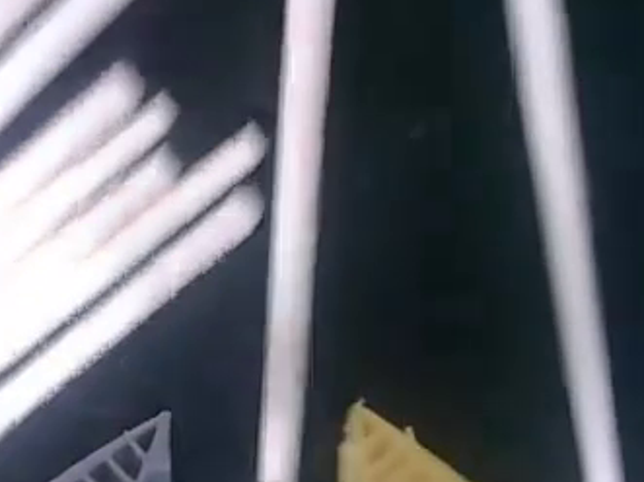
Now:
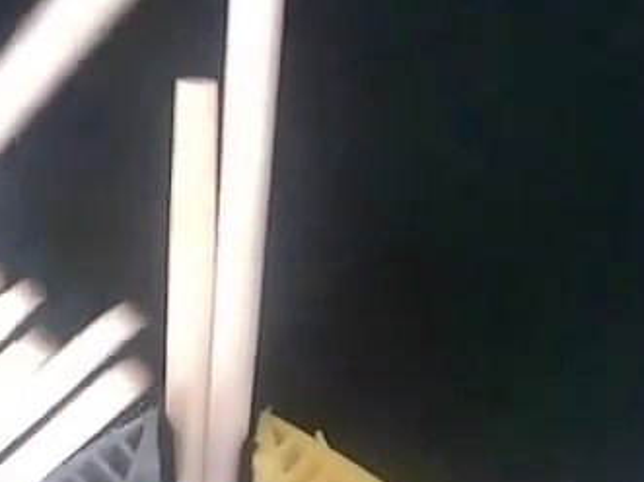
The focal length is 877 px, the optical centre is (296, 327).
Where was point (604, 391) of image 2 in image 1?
out of view
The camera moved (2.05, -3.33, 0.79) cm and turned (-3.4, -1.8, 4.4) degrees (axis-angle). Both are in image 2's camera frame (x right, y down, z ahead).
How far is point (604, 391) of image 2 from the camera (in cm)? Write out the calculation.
In image 1: out of view, so can't triangulate
Depth by eye ≈ 13.6 cm
